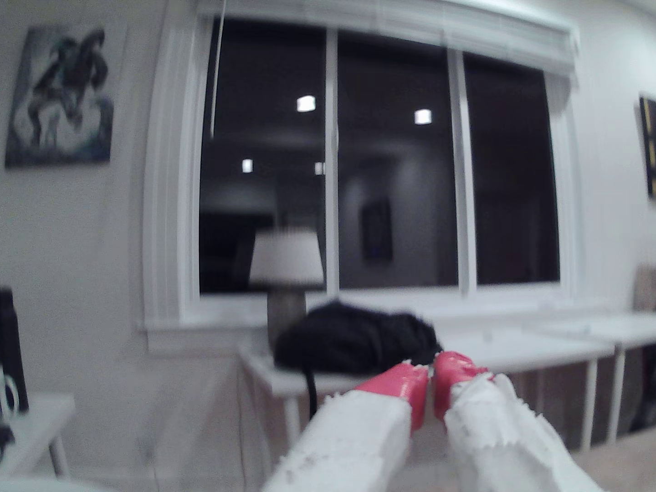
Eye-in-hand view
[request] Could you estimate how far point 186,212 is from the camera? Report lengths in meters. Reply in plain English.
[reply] The camera's distance to point 186,212 comes out to 1.49 m.
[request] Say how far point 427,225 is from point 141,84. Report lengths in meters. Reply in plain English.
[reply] Point 427,225 and point 141,84 sit about 1.00 m from each other.
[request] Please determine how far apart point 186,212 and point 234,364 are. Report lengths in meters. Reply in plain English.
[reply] A string stretched from point 186,212 to point 234,364 would measure 0.44 m.
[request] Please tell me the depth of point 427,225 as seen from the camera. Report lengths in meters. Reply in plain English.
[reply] Point 427,225 appears at a camera distance of 1.78 m.
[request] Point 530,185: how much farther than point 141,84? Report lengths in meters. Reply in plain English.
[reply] Seen from the camera, point 530,185 lies further off than point 141,84 by about 0.43 m.
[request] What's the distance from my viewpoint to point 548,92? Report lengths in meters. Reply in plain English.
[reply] The depth of point 548,92 is 1.92 m.
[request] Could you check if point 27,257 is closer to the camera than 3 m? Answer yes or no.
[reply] yes
